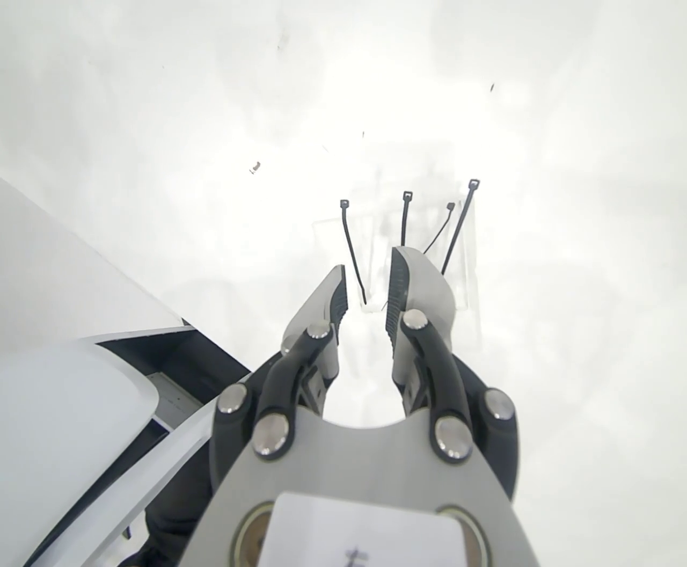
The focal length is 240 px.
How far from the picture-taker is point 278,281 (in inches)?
8.54

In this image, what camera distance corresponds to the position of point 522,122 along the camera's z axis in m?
0.133

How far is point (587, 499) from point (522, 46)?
0.330 metres

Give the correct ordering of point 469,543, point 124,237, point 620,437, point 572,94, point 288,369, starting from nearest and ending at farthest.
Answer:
point 469,543
point 288,369
point 572,94
point 620,437
point 124,237

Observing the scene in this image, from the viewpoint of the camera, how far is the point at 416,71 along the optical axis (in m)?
0.139

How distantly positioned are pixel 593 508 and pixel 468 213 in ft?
0.884

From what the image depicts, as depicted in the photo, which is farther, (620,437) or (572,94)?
(620,437)

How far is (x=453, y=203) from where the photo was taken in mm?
155

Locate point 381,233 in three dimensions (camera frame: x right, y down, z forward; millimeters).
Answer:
(13, -23, 175)

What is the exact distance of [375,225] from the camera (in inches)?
6.88

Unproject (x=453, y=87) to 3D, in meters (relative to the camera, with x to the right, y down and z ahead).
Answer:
(0.051, -0.101, 0.136)

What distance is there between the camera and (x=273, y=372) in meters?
0.073

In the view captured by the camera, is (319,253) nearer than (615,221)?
No

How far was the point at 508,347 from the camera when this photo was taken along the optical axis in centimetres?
17.5

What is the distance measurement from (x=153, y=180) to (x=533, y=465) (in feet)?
1.357

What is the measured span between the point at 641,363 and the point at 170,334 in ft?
2.255

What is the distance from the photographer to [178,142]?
0.647 feet
